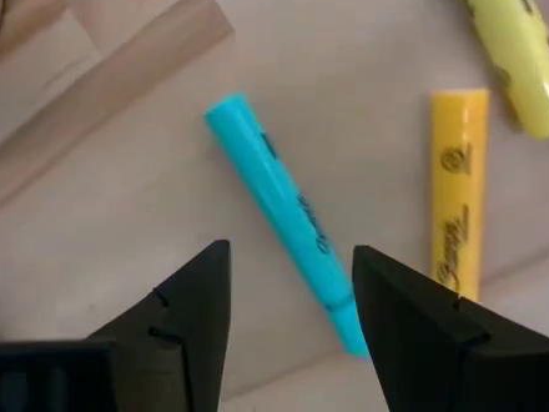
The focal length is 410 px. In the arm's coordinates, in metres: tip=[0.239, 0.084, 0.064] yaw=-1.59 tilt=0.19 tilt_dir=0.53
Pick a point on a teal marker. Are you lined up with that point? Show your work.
Teal marker: pixel (281, 224)
Where the gripper would land: (298, 217)
Gap right in the image ≈ -0.007 m
Gap up in the image ≈ -0.003 m
Image right, in the arm's axes = (cos(yaw), sin(yaw)) = (cos(-1.59), sin(-1.59)) = (-0.019, -1.000)
Image up, in the arm's axes = (-sin(yaw), cos(yaw)) = (1.000, -0.019)
Move = gap right × image right + gap up × image up = -0.007 × (-0.019, -1.000) + (-0.003) × (1.000, -0.019) = (-0.003, 0.007) m
New position = tip + move = (0.239, 0.084) + (-0.003, 0.007) = (0.236, 0.091) m
Distance to move = √((-0.003)² + 0.007²) = 0.008 m
Lined up (within 0.02 m)? 0.008 < 0.02, so yes
